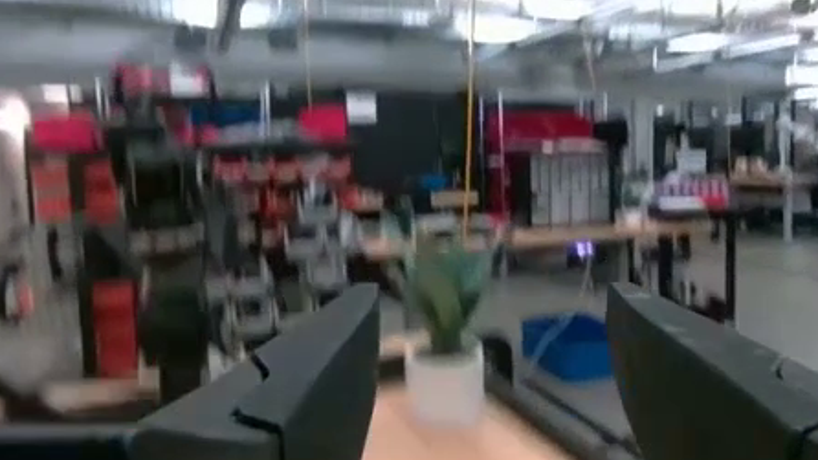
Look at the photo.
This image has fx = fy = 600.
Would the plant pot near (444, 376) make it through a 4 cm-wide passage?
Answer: no
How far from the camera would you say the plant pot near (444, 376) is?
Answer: In camera coordinates, the plant pot near (444, 376) has a depth of 67.6 cm.
